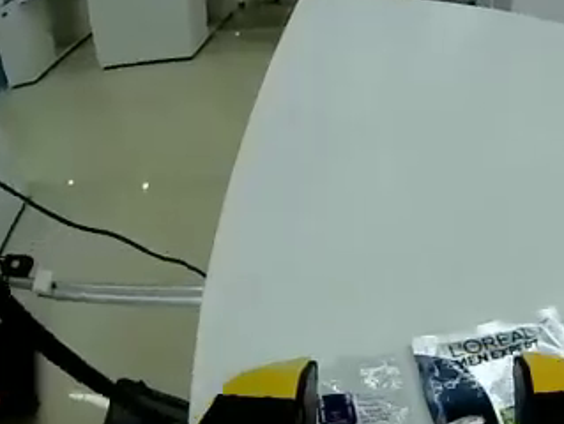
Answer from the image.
Query: Next, the distance between the surface at column 151, row 4 and the surface at column 361, row 315. Measure in meters.
Result: Roughly 2.30 meters.
Query: Find the depth of the surface at column 361, row 315. Measure in meters.
Result: The surface at column 361, row 315 sits about 0.24 meters away.
Query: Give an estimate of the distance between the surface at column 138, row 41 and the surface at column 448, row 216. Measure in meters.
Result: Somewhere around 2.37 meters.
Query: What's the distance from my viewpoint to the surface at column 527, row 11? Measure in meters.
Result: Roughly 1.71 meters from the viewpoint.
Query: Depth-wise, which is further back, the surface at column 138, row 41 or the surface at column 448, row 216?
Result: the surface at column 138, row 41
Query: Depth reading at the surface at column 304, row 350? Measure in meters.
Result: Roughly 0.23 meters.
